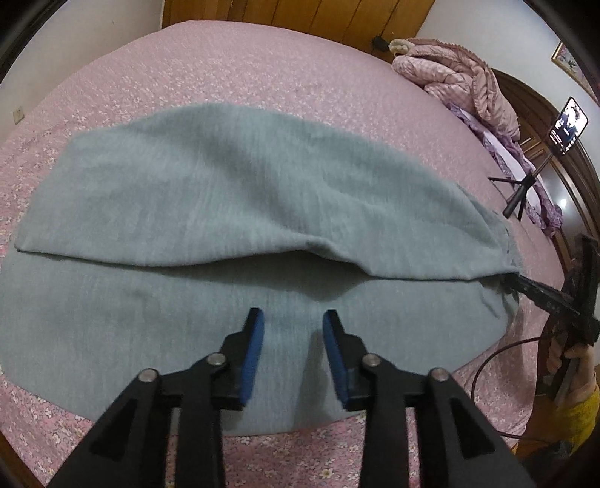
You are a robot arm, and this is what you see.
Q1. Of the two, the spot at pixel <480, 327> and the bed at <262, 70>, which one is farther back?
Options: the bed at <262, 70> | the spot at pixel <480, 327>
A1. the bed at <262, 70>

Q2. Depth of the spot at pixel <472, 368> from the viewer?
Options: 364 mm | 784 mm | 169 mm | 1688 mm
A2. 169 mm

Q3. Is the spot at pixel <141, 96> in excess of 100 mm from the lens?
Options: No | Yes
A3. Yes

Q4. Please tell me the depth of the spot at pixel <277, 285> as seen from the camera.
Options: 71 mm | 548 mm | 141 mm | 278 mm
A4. 141 mm

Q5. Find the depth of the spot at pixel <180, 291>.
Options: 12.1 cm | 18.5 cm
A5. 12.1 cm

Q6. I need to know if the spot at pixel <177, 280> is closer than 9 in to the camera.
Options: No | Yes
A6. Yes

